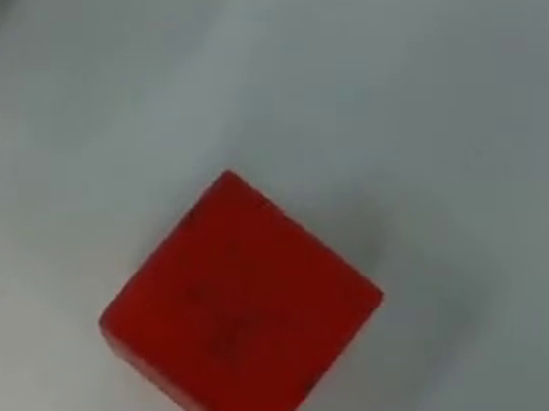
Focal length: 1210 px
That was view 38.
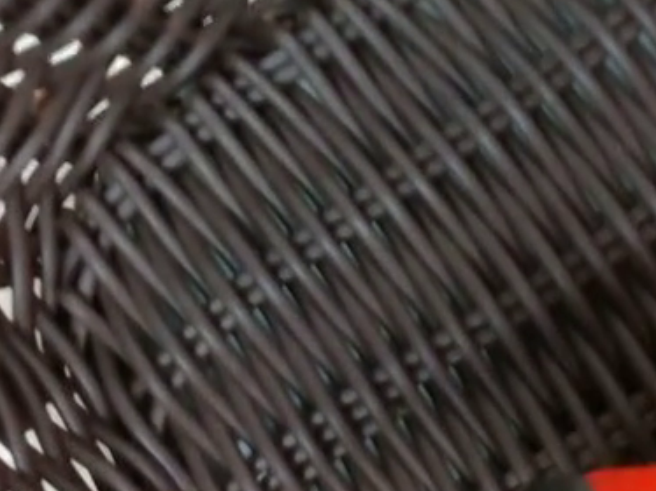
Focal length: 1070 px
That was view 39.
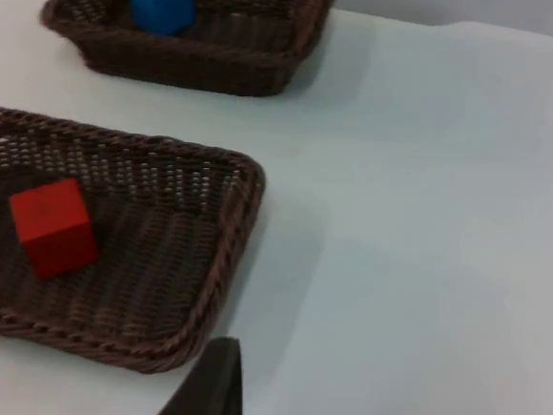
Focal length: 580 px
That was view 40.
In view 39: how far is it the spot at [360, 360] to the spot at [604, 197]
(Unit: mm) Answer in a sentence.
My estimate is 43 millimeters.
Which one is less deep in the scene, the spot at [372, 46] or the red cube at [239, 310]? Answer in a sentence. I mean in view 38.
The red cube at [239, 310] is in front.
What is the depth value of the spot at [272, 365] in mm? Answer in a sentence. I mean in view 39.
That's 161 millimeters.
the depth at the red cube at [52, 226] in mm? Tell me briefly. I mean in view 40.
Roughly 426 millimeters.
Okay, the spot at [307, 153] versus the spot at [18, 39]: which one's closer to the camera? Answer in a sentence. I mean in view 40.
The spot at [307, 153] is the nearer one.
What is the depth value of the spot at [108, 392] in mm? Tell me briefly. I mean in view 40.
Roughly 401 millimeters from the viewpoint.
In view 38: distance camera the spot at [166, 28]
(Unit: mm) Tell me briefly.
Somewhere near 357 millimeters.
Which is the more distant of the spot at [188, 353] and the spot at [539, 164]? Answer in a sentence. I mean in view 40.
It's the spot at [539, 164].
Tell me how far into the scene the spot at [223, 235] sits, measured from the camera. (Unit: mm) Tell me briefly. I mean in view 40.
Roughly 477 millimeters.
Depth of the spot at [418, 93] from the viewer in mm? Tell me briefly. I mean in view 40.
About 628 millimeters.
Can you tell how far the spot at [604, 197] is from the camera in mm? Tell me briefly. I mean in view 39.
Depth: 153 millimeters.
